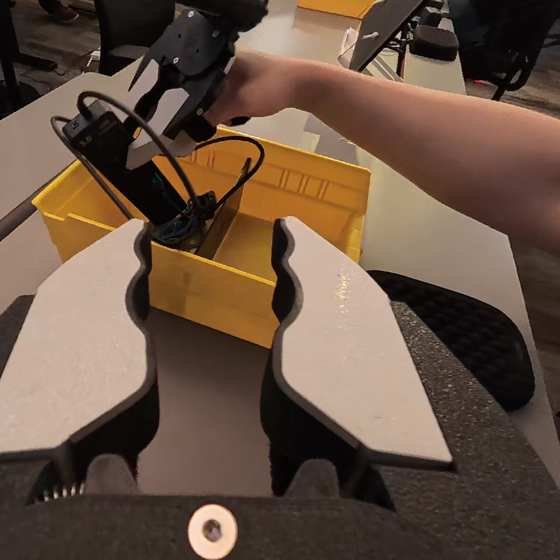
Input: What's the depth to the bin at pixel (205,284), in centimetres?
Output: That's 33.8 cm.
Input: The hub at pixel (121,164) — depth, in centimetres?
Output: Roughly 35.5 cm from the viewpoint.
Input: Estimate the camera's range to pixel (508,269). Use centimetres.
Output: Close to 56.6 cm.
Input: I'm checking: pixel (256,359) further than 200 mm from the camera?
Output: Yes
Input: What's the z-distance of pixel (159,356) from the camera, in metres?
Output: Close to 0.361 m.
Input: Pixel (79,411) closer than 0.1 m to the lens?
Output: Yes
